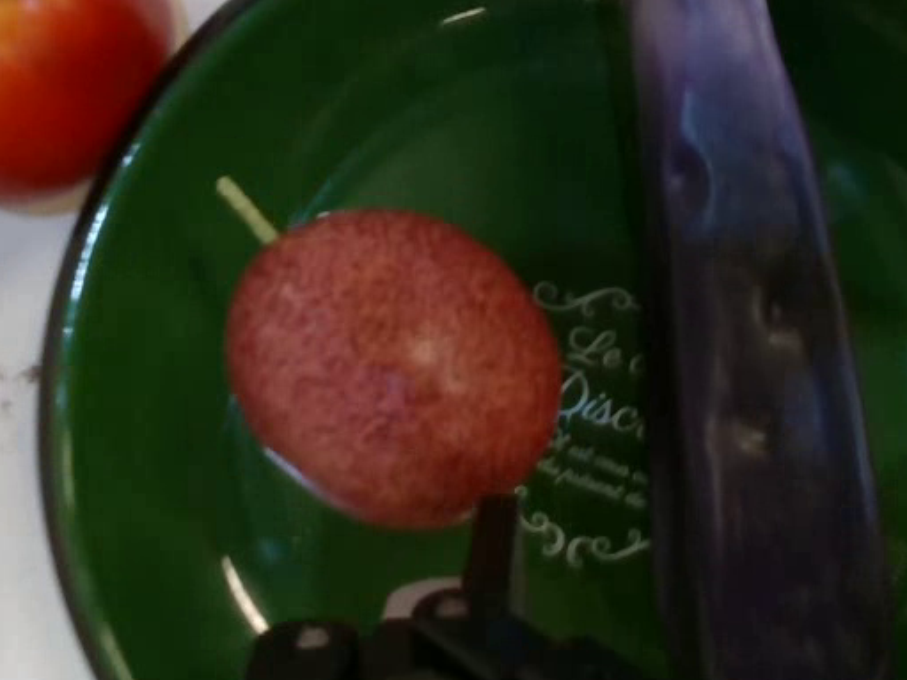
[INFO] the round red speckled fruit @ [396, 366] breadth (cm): 7
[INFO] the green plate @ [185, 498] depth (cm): 24
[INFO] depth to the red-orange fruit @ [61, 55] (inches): 8
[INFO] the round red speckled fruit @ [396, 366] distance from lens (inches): 8
